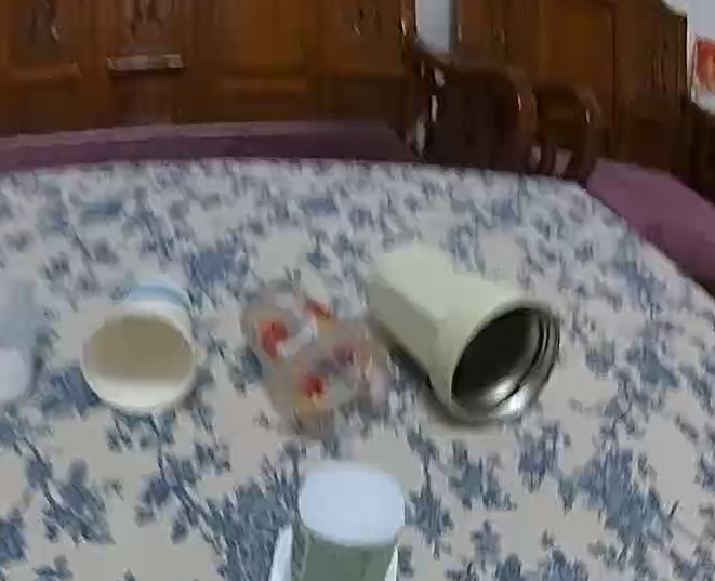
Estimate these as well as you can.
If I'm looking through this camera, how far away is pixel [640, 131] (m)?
1.662
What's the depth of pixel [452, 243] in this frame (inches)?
27.3
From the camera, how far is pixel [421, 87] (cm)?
139.3
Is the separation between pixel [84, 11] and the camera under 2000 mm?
yes
